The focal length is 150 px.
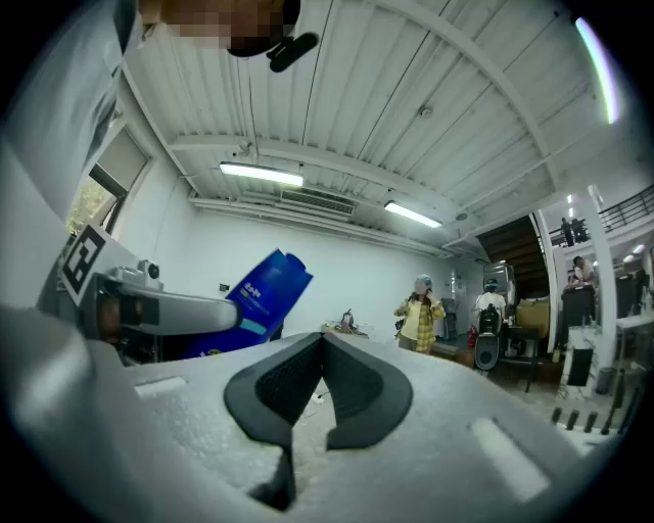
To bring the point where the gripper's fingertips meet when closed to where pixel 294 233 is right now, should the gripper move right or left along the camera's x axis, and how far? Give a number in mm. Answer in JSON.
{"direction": "left", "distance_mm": 608}

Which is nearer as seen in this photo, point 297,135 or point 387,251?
point 297,135

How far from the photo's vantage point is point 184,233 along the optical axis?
2.370 m

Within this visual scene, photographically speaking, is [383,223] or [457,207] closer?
[457,207]

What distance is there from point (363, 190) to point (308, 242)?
1445 mm

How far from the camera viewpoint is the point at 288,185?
2.438 m

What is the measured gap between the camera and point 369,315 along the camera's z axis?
3015 mm

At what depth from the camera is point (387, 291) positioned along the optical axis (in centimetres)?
324.1

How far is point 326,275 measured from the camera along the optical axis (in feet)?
9.882

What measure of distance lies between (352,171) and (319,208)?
96.1 centimetres

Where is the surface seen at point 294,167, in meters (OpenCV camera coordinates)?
(-0.437, -1.314, 2.016)

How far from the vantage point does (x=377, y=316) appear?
3.053m

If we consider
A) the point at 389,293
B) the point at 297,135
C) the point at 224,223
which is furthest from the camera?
the point at 389,293

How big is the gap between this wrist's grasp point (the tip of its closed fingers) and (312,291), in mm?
2834

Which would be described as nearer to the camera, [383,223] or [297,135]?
[297,135]

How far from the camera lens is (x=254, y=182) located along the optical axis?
2.395 m

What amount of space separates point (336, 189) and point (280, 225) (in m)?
1.344

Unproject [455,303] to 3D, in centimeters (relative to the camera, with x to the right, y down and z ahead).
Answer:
(372.0, 131.6, 354.4)

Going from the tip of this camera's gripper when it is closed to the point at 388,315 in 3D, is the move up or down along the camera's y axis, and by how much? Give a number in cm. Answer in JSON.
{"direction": "down", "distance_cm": 119.9}

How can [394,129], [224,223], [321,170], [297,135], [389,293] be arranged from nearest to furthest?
[394,129] → [297,135] → [321,170] → [224,223] → [389,293]

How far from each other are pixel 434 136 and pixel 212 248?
3868mm

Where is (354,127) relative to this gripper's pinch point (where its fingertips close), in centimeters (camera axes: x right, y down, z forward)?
(31.8, -146.2, 124.4)

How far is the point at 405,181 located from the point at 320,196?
1405 mm

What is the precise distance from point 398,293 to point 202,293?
13.309 feet

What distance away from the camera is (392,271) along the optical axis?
339.3 centimetres

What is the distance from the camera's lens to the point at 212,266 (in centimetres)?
255.5

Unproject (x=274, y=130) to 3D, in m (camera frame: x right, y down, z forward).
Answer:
(-0.595, -1.502, 1.456)
